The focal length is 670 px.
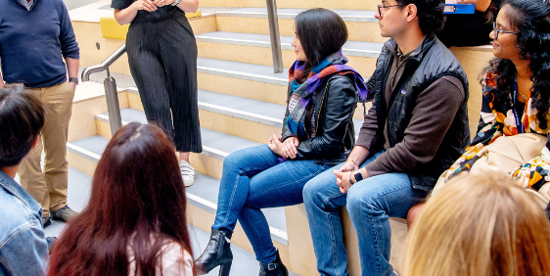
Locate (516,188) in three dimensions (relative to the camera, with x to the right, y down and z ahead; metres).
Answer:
(0.33, 0.07, 0.96)

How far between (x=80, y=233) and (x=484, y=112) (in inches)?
63.0

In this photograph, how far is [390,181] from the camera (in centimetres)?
240

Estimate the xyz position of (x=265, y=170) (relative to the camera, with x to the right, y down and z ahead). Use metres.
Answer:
(-0.04, 0.13, 2.77)

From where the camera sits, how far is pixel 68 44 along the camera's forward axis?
3676mm

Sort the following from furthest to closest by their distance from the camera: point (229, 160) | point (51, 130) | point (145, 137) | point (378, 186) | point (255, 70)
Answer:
1. point (255, 70)
2. point (51, 130)
3. point (229, 160)
4. point (378, 186)
5. point (145, 137)

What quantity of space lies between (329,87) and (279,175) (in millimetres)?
401

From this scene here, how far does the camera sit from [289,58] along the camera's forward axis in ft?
15.2

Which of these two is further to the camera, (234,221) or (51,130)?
(51,130)

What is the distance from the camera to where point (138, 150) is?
4.55ft

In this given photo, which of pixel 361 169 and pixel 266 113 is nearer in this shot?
pixel 361 169

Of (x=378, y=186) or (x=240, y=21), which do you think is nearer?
(x=378, y=186)

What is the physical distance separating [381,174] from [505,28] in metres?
0.65

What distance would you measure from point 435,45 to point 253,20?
293cm

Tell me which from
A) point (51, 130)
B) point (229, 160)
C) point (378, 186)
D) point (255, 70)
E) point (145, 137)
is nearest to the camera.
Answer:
point (145, 137)

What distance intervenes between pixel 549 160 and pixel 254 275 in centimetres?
139

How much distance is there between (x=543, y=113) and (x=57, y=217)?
106 inches

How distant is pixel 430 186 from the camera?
7.96ft

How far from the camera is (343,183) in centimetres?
245

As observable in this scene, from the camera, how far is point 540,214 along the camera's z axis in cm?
95

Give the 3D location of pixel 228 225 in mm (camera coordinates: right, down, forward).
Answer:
(-190, 353, 2731)

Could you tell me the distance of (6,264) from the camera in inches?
63.8

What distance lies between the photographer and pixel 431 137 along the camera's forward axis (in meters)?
2.36
